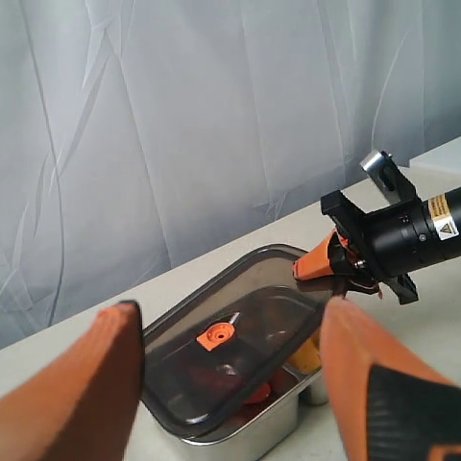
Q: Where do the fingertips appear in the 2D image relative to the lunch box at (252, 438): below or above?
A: above
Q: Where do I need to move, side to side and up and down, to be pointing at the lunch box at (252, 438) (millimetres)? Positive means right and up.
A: [19, -258]
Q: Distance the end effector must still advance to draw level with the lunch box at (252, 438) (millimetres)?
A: 214
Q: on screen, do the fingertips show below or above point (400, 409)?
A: above
